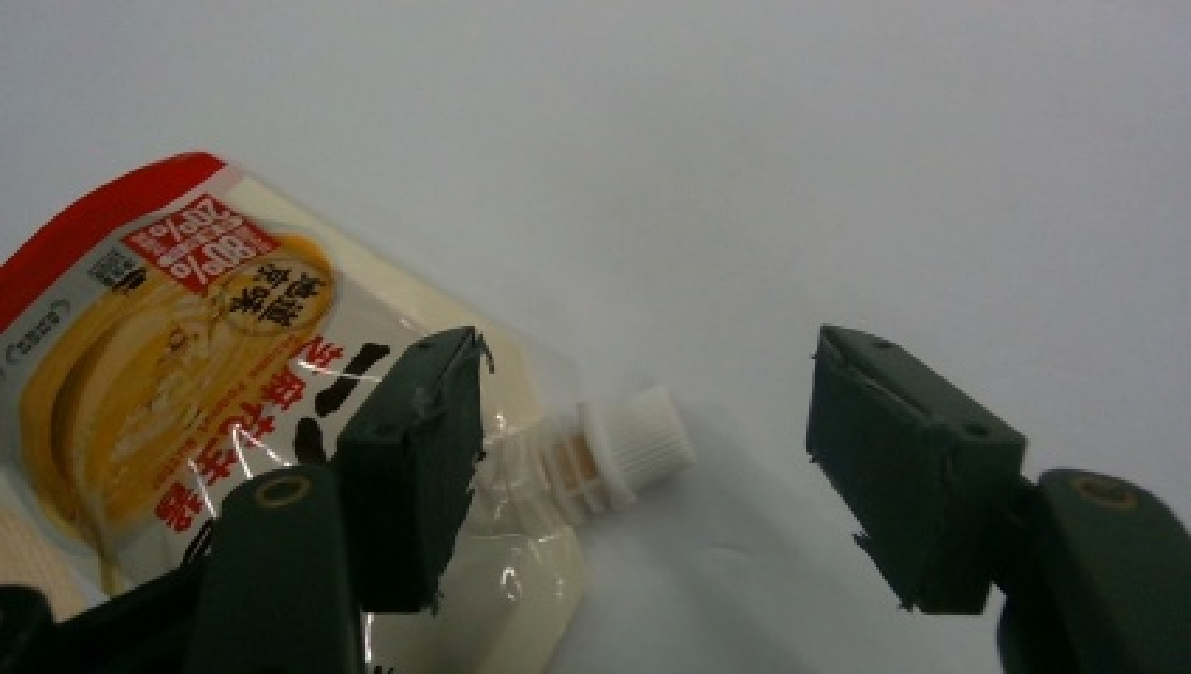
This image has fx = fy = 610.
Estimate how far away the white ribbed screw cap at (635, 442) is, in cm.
12.5
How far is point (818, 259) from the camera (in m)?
0.15
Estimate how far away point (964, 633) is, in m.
0.12
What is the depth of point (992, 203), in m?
0.16
